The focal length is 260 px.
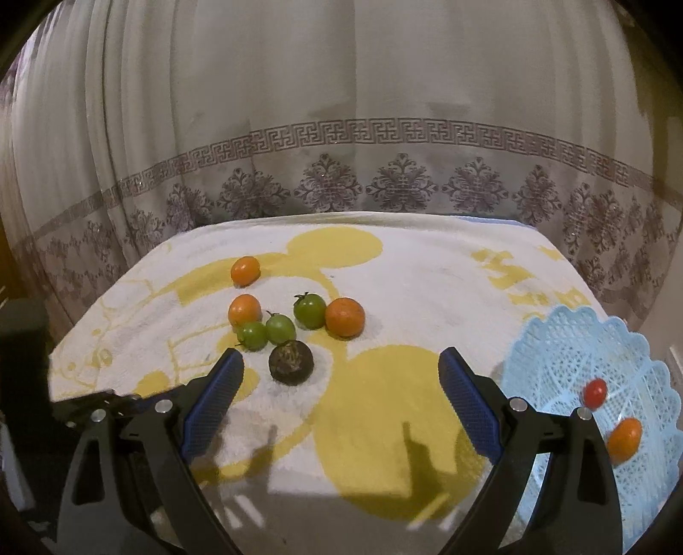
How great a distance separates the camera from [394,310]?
275 millimetres

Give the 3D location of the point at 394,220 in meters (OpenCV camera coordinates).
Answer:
(0.096, -0.101, 0.432)

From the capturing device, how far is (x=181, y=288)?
13.09 inches

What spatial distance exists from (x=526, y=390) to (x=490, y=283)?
0.515 feet

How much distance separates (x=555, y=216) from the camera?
0.421 m

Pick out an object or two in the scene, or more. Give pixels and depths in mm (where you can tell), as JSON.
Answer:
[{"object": "light blue lace basket", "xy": [567, 341]}, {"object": "green tomatoes", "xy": [279, 328], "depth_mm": 247}, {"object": "patterned curtain", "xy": [341, 128], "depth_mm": 443}, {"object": "orange fruit", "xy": [624, 439]}, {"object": "small red tomato", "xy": [595, 392]}, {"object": "dark fruit", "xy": [291, 363], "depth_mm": 209}]

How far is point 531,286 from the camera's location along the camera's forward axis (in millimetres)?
256

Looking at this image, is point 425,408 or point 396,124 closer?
point 425,408

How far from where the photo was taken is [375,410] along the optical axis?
186 mm

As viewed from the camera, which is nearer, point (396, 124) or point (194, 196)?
point (396, 124)

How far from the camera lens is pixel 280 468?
151mm

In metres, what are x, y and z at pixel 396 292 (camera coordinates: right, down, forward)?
(0.067, 0.014, 0.297)

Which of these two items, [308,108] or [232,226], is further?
[232,226]

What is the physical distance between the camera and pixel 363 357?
0.758ft

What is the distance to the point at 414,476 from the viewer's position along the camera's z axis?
0.137 metres

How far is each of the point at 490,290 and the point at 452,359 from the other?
0.702ft

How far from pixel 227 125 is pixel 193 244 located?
0.864 ft

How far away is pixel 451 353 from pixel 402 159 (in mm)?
442
